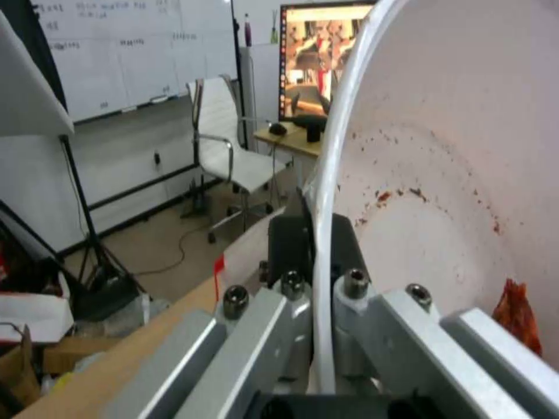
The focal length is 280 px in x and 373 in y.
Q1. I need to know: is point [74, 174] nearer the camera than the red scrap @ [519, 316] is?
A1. nope

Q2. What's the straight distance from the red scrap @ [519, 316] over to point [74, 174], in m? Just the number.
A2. 1.92

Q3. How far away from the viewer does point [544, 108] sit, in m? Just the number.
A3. 0.18

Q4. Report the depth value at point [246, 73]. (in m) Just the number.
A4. 3.13

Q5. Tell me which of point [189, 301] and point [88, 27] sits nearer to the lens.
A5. point [189, 301]

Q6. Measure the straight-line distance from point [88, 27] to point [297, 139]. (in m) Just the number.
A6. 1.74

